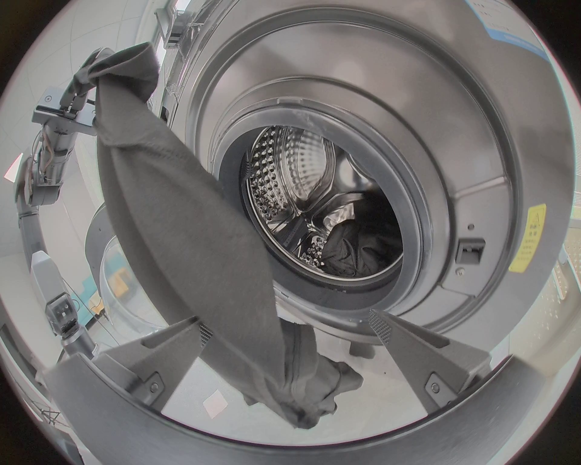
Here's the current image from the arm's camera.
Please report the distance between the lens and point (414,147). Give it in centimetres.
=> I'd say 7 centimetres.
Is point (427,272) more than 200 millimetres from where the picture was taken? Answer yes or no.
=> no
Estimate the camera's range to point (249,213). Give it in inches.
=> I'd say 13 inches.
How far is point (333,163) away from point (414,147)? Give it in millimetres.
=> Around 336 millimetres.
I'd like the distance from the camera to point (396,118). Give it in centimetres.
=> Approximately 7 centimetres.
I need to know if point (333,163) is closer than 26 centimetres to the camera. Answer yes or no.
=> no
